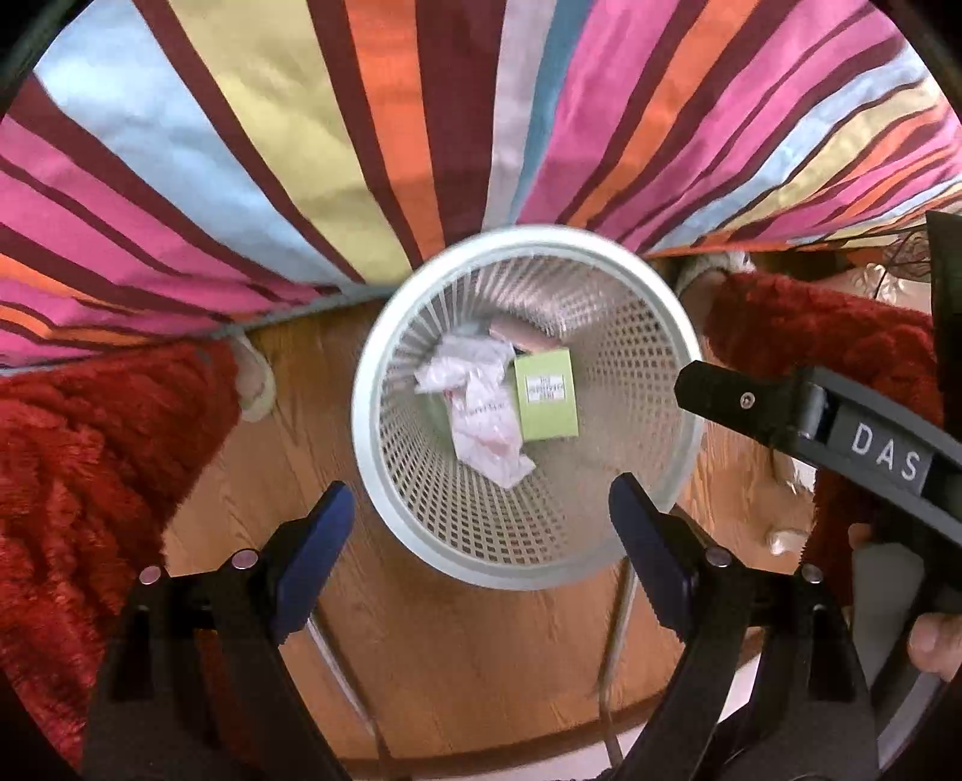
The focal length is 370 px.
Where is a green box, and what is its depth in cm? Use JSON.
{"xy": [542, 375], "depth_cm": 34.7}
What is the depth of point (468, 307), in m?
0.336
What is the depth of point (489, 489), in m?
0.362
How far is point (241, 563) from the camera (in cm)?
6.6
